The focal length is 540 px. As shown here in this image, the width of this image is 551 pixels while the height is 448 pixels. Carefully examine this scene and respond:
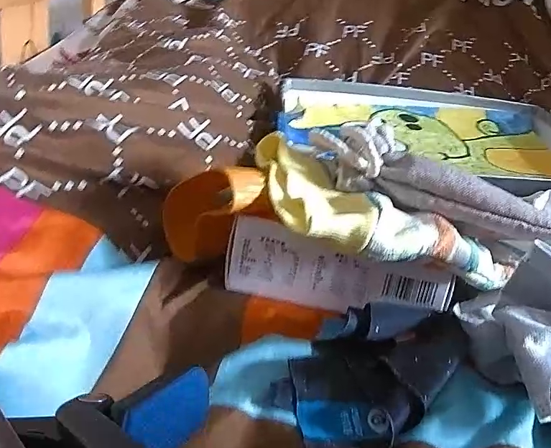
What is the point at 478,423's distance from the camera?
0.223 meters

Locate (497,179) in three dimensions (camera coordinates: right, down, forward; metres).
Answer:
(0.190, -0.040, 0.436)

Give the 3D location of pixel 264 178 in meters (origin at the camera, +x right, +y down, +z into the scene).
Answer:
(-0.006, -0.024, 0.291)

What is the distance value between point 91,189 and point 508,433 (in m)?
0.286

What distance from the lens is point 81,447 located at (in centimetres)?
8.1

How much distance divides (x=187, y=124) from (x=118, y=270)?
7.02 inches

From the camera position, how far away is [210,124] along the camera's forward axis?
444 mm

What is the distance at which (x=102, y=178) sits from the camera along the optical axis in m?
0.348

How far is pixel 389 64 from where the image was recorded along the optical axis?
71.1cm

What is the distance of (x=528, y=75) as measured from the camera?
71.4cm

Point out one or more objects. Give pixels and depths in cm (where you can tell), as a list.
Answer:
- brown quilt [446,30]: 75.7 cm
- yellow patterned cloth [330,203]
- white labelled packet [315,273]: 29.5 cm

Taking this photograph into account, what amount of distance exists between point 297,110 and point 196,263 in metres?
0.291

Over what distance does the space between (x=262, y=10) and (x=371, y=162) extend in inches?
23.73

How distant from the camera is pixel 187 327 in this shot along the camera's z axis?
0.286 metres

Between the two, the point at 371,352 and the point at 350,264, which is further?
the point at 350,264

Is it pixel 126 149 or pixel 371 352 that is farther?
pixel 126 149

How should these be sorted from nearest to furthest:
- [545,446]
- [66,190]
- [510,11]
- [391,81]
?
1. [545,446]
2. [66,190]
3. [391,81]
4. [510,11]

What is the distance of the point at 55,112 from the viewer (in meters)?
0.359
